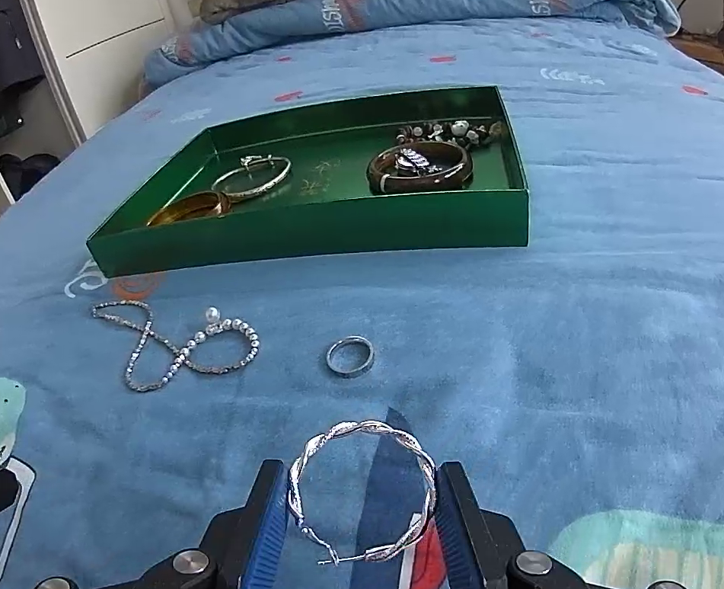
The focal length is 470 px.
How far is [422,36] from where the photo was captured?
884 mm

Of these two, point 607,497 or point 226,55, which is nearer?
point 607,497

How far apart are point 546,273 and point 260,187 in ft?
0.749

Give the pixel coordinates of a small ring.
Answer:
[350, 355]

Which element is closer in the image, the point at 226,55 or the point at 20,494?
the point at 20,494

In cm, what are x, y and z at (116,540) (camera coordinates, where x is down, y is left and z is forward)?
(10.1, 10.5, 15.8)

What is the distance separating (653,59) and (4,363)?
3.213 feet

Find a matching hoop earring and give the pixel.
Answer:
(363, 430)

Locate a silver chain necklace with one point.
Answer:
(175, 350)

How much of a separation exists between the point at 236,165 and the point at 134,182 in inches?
5.99

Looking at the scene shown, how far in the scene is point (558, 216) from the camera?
0.868 feet

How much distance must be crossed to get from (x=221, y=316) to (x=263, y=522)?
0.180 m

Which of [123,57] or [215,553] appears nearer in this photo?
[215,553]

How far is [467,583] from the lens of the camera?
0.069 metres

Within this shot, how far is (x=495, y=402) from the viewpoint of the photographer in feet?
0.567

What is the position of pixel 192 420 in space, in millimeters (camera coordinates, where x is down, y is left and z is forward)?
(56, 78, 198)

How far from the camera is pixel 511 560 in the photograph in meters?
0.069

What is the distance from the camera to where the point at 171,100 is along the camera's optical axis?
920mm

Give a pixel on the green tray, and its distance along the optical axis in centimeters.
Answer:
(312,243), 27.1 centimeters

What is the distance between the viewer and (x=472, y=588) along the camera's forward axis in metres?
0.066

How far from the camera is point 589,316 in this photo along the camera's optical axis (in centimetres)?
19.7
